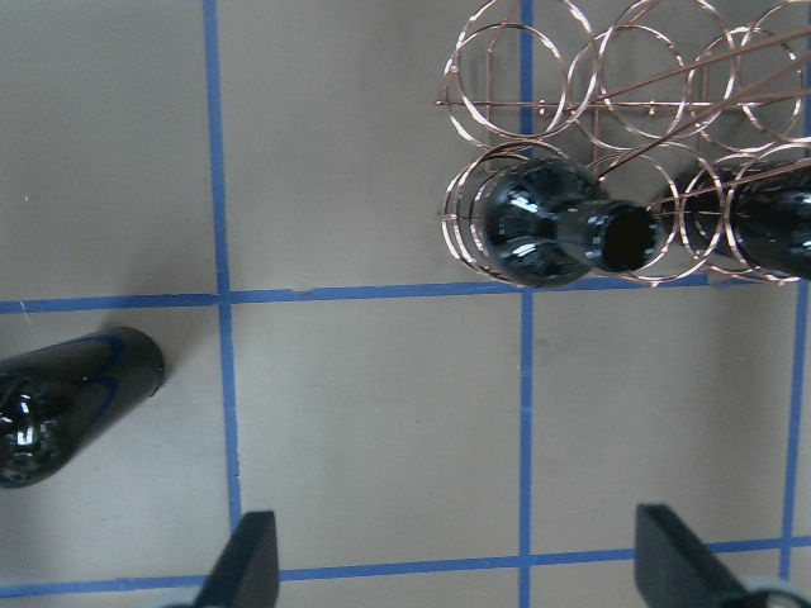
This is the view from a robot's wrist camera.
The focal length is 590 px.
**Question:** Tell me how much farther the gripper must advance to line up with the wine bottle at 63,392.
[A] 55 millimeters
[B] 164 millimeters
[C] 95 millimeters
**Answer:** B

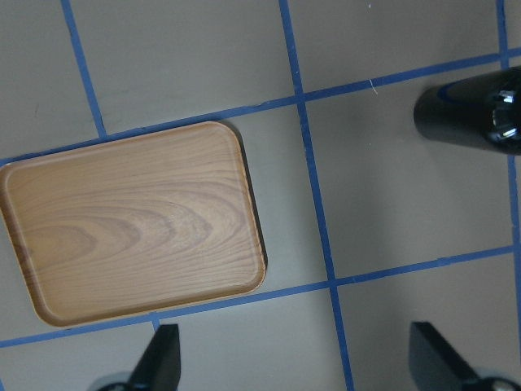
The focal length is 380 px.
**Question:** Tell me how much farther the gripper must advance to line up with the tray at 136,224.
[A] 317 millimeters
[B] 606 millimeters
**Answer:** A

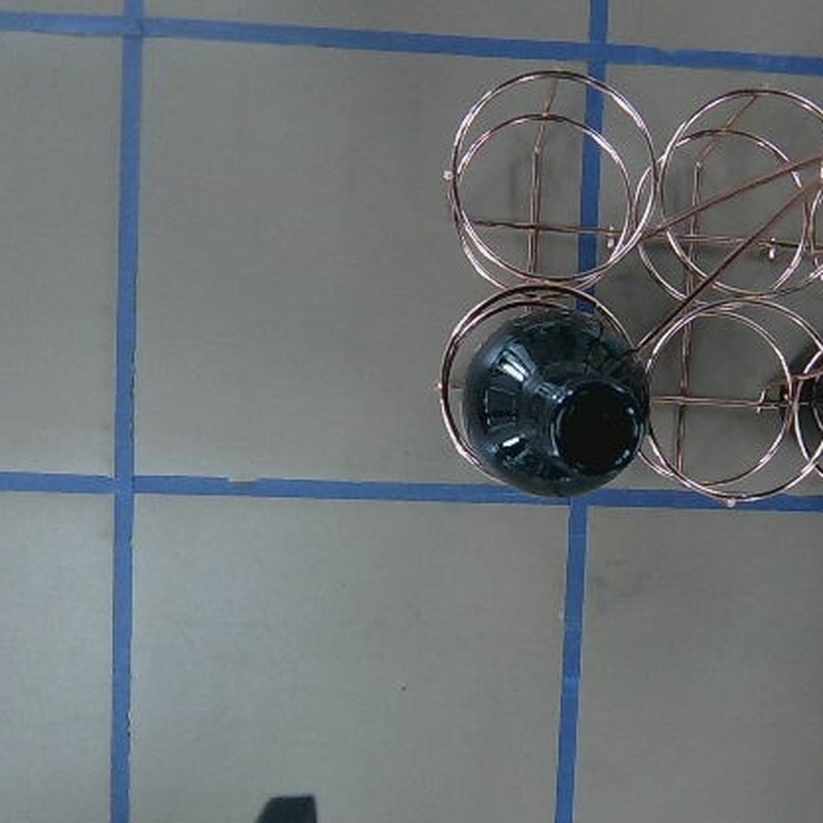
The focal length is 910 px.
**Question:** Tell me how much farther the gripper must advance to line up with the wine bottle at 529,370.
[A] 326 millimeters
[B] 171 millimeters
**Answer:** B

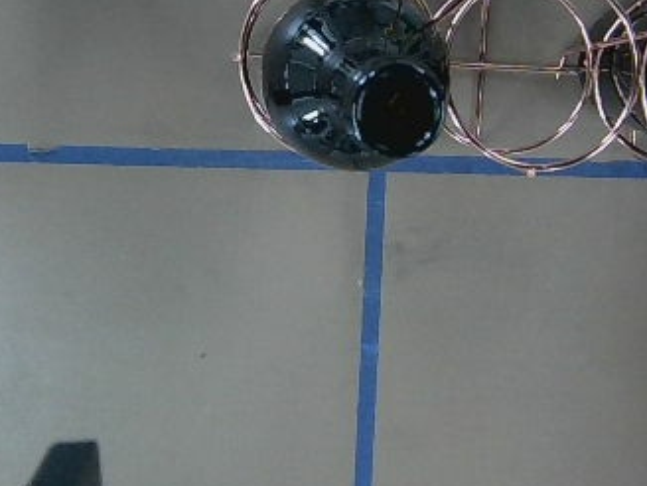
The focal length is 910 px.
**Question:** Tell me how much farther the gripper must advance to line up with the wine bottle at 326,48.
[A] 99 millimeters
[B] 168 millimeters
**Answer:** B

